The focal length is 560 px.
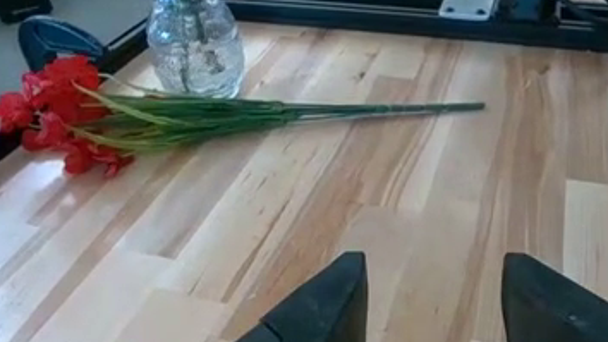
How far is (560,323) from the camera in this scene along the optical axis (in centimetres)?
7.2

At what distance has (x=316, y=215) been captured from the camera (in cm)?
36.0

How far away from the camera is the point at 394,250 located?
0.33m

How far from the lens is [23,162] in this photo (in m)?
0.45

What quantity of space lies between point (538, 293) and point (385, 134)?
0.35 meters

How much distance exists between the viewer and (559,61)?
0.48m

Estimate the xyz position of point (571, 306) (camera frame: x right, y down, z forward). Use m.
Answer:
(0.038, 0.020, 0.075)

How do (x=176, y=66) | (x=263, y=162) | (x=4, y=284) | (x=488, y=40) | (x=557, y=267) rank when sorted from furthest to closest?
(x=488, y=40), (x=176, y=66), (x=263, y=162), (x=4, y=284), (x=557, y=267)

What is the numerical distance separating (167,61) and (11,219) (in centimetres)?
16.0

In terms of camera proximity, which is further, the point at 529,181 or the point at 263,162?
the point at 263,162

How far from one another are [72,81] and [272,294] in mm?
228

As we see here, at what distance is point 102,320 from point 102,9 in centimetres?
322.0

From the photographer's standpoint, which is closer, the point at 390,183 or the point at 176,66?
the point at 390,183

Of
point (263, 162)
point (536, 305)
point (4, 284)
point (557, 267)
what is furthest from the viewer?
point (263, 162)

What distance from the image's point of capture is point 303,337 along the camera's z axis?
0.07 meters

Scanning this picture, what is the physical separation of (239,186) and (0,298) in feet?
0.49

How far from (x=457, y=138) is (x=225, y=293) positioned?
0.20 meters

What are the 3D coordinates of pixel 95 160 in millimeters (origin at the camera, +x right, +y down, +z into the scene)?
(-149, -7, 433)

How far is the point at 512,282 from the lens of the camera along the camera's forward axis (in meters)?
0.09

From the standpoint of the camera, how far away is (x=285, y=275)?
322 millimetres

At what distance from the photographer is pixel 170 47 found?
45.7 centimetres

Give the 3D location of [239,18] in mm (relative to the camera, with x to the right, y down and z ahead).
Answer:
(-67, -166, 626)
